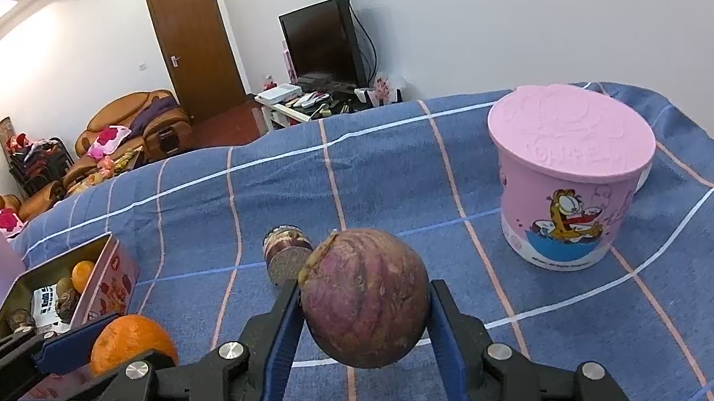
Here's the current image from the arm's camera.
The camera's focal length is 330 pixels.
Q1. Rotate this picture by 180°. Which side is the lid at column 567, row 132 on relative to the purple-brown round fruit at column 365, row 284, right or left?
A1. Left

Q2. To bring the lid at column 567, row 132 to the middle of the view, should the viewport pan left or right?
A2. Right

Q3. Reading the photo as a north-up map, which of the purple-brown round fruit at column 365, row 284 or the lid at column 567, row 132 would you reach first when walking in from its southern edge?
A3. The purple-brown round fruit

